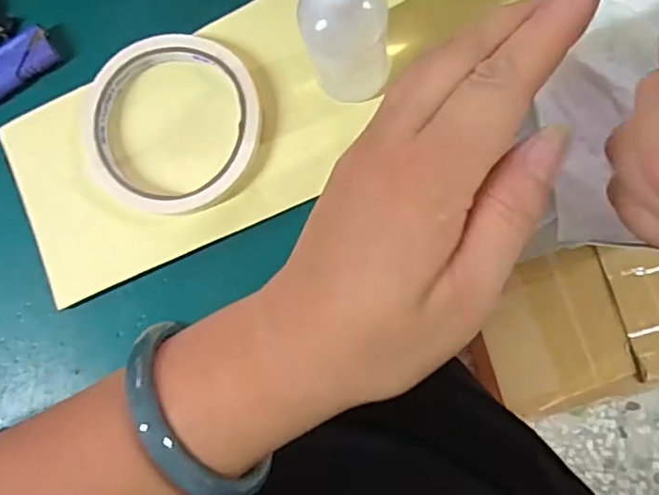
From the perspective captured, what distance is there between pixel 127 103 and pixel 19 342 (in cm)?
14.2

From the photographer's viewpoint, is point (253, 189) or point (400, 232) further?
point (253, 189)

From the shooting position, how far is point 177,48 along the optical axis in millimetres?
299

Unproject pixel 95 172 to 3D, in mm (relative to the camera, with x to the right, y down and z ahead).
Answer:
(-122, -39, 294)

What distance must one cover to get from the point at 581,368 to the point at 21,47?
0.78 m

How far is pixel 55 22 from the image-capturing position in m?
0.32

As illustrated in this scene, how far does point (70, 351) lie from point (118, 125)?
0.12 meters

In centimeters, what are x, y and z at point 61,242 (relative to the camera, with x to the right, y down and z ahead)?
(-14.2, -0.3, 29.9)

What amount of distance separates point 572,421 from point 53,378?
0.89 metres

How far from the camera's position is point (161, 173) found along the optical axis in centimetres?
30.6

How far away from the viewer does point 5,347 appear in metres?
0.30

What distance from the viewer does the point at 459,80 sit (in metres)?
0.18

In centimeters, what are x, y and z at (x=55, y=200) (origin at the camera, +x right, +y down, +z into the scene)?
(-14.7, -2.5, 30.2)

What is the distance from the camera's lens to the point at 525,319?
0.83 m

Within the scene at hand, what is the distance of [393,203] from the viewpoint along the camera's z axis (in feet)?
0.58

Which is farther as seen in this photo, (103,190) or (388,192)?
(103,190)

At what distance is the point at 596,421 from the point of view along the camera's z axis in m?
0.97

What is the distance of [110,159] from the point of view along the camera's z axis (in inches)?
11.69

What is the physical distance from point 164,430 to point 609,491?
0.98 m

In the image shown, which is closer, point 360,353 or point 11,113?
point 360,353

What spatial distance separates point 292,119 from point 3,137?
0.530 ft
